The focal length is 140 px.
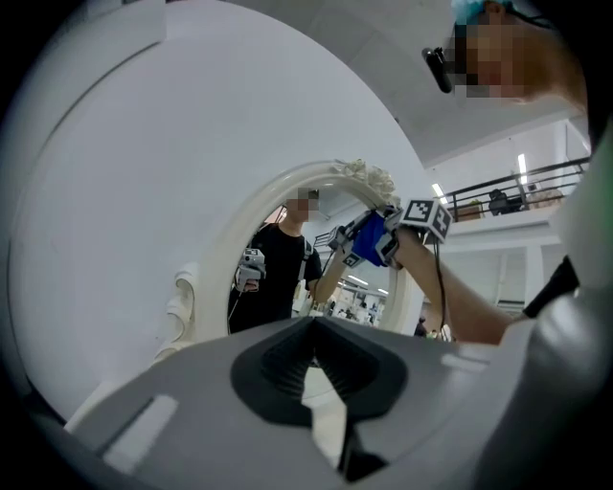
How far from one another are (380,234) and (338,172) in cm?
19.1

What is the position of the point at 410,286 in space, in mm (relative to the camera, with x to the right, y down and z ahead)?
(322, 137, 409)

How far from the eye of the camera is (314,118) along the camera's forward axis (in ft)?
1.086

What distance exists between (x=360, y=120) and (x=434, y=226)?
499 millimetres

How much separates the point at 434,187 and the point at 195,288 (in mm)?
5840

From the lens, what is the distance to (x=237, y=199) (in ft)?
0.758

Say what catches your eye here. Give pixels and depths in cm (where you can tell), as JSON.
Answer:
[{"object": "blue cloth", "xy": [369, 238], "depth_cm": 39.2}, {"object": "mirror", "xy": [287, 278]}]

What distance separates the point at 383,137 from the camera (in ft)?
1.626

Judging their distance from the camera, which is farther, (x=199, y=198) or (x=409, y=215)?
(x=409, y=215)

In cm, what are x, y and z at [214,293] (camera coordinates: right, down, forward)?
(-15.1, 7.6, 19.5)

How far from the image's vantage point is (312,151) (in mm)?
306

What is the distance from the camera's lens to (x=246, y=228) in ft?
0.741

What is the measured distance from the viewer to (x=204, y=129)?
0.206m

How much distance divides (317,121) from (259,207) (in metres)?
0.320

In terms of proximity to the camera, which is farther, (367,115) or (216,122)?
(367,115)

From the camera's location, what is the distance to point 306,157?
295 millimetres

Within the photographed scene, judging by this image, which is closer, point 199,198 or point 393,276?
point 199,198

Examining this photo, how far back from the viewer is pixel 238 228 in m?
0.220
